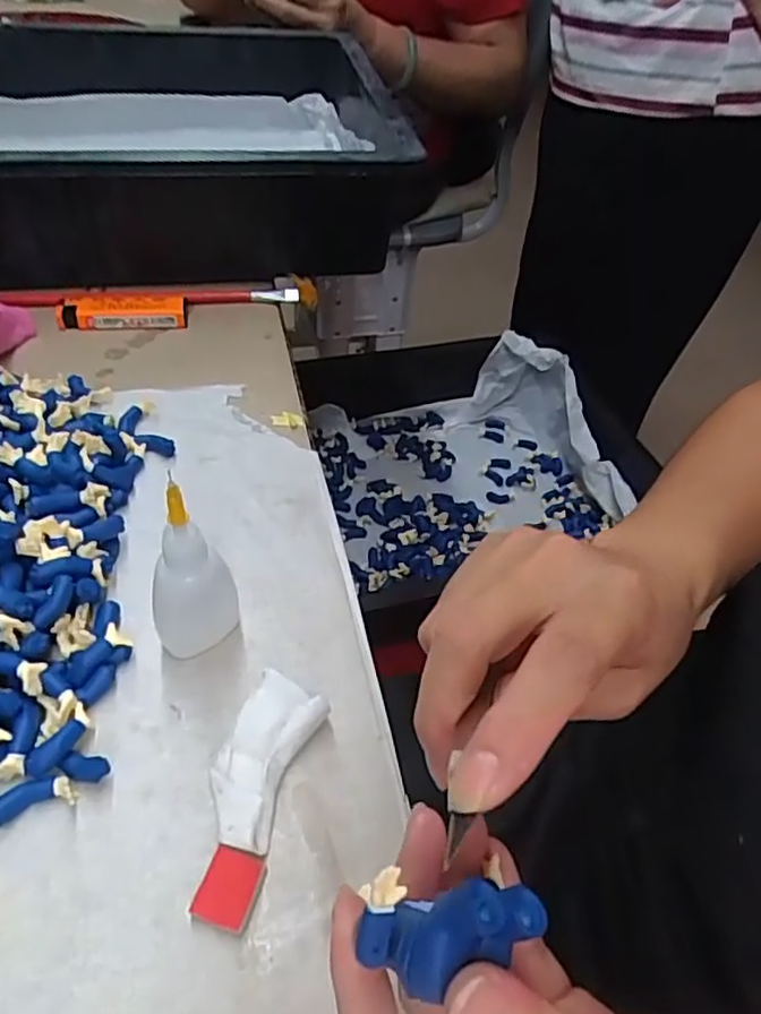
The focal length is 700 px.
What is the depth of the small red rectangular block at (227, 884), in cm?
23.2
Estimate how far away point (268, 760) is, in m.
0.253
